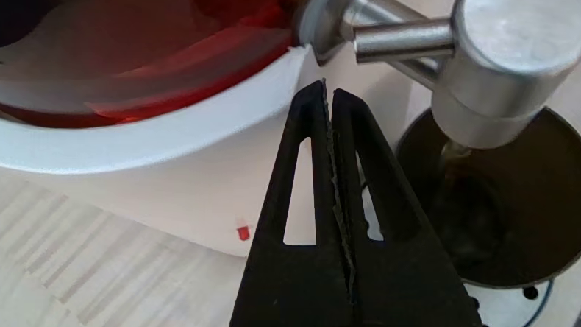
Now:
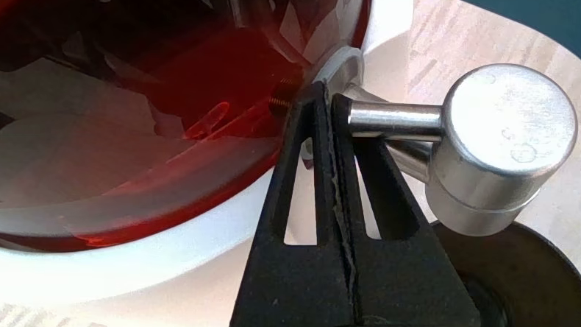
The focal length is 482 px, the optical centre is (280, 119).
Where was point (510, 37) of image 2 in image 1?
out of view
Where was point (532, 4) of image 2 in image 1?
out of view
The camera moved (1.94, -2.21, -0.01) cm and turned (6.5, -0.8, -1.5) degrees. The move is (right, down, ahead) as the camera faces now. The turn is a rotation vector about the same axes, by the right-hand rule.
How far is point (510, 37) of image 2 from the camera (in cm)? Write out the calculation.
Match in image 1: out of view, so can't triangulate
Depth by eye ≈ 39.9 cm
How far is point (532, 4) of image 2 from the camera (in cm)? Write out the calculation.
Match in image 1: out of view, so can't triangulate
Depth by eye ≈ 77.7 cm
